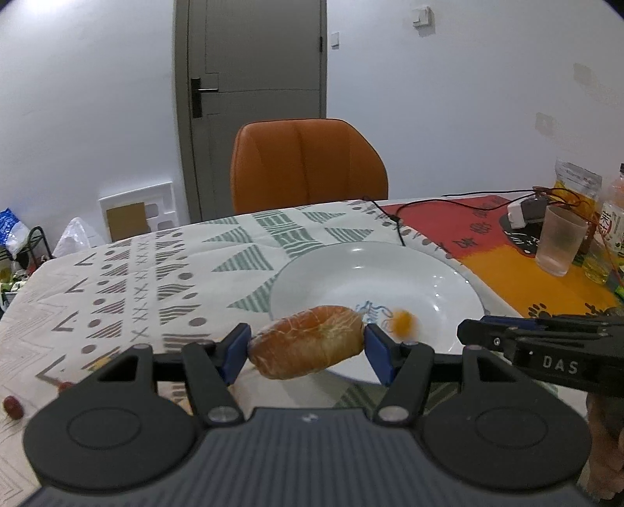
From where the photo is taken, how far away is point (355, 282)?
32.5 centimetres

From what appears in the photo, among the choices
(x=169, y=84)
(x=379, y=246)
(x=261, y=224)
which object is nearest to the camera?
(x=379, y=246)

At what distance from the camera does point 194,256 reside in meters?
0.387

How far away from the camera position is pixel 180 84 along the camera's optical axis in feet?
4.074

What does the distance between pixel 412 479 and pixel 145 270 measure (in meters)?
0.406

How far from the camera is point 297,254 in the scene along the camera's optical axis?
1.281 ft

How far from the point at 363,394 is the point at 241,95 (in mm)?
1637

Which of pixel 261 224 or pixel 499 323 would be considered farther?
pixel 261 224

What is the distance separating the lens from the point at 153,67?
1127 millimetres

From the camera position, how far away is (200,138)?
56.58 inches

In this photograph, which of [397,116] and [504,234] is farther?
[397,116]

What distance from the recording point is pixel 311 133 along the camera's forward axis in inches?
31.39

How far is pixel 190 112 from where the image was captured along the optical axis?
52.84 inches

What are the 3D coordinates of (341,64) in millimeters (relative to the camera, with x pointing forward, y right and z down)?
(1353, 176, -1103)

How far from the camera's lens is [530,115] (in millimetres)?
562

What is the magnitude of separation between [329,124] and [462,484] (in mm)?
907

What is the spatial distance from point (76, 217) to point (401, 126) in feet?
5.957

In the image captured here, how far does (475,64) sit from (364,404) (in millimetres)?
1006

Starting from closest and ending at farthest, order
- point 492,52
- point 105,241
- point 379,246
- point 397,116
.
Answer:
point 379,246
point 492,52
point 397,116
point 105,241

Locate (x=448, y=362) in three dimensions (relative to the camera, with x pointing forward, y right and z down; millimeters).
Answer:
(88, 48, 35)

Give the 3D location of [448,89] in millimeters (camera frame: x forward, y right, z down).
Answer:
(814, 492, -606)

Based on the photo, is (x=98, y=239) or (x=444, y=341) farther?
(x=98, y=239)

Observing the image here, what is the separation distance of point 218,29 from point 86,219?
4.351 ft
